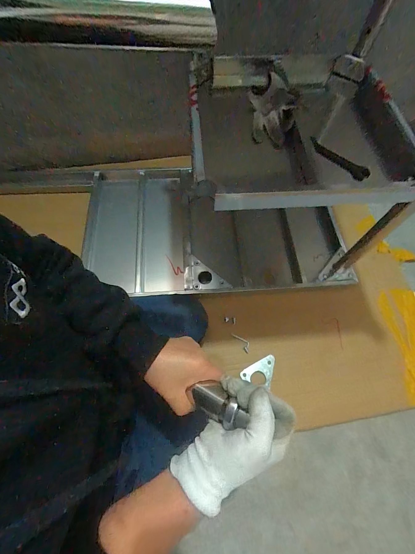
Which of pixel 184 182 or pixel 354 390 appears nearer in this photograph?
pixel 354 390

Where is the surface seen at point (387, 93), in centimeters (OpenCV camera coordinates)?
(49.5, -50.3, 66.6)

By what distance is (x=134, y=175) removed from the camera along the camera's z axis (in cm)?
85.0

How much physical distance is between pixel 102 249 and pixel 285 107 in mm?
901

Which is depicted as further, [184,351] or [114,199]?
[114,199]

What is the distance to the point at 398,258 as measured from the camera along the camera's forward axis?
0.797 metres

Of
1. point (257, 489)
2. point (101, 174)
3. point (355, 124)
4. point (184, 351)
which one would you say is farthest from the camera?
point (101, 174)

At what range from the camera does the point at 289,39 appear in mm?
544

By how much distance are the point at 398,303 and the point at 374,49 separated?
67.1cm

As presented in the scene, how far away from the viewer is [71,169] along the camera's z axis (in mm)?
846

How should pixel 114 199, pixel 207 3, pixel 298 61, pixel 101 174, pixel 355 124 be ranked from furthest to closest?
pixel 114 199
pixel 101 174
pixel 355 124
pixel 298 61
pixel 207 3

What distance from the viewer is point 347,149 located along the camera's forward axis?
2.599 ft

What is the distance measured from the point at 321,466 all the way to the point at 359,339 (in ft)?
1.070

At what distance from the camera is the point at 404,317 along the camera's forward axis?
70.3cm

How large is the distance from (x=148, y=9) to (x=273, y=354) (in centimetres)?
65.2

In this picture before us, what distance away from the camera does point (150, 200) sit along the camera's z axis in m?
0.930

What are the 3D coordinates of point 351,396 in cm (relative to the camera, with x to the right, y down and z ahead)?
(36.0, 29.7, 60.4)

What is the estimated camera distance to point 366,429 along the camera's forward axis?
59.1cm

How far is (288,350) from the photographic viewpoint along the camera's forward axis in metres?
0.651

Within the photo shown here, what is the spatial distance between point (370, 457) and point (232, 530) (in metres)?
0.349

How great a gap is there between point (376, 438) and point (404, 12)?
99.0 centimetres

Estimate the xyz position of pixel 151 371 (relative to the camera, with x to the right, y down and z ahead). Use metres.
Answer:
(-0.066, 0.111, 0.287)

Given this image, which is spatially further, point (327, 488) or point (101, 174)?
point (101, 174)
